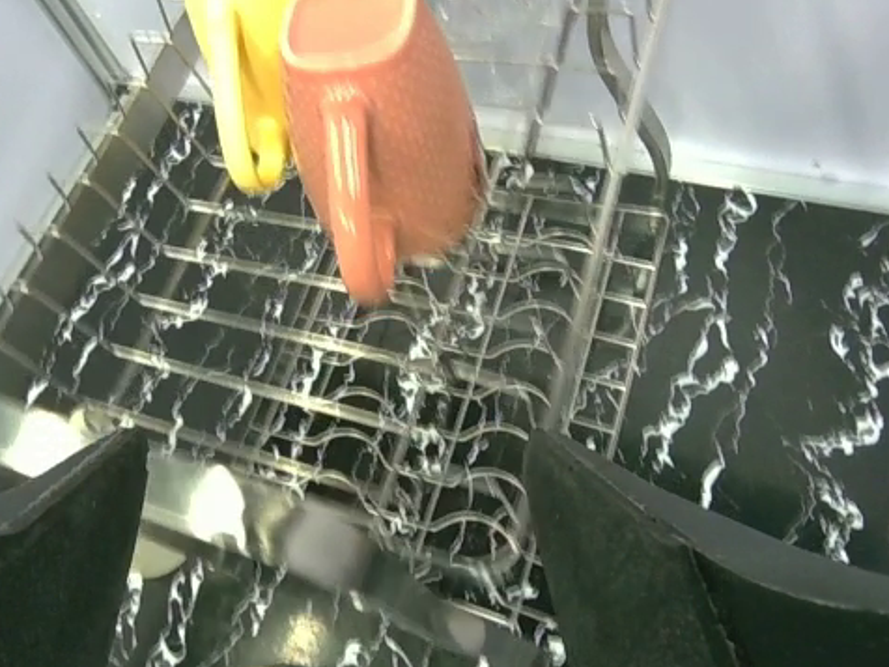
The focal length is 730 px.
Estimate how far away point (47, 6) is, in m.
0.855
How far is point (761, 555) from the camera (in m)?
0.082
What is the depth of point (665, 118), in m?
0.682
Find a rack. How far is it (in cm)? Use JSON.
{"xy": [178, 305], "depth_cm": 76.5}
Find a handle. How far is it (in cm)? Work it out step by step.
Position in the image: (365, 240)
Edges: (332, 91), (376, 302)
Size in the image = sqrt((376 - 332)**2 + (302 - 91)**2) = 216 px
True size ~ 7.8 cm
Depth = focal length * true size / size in the image = 730 * 7.8 / 216 = 26.4 cm
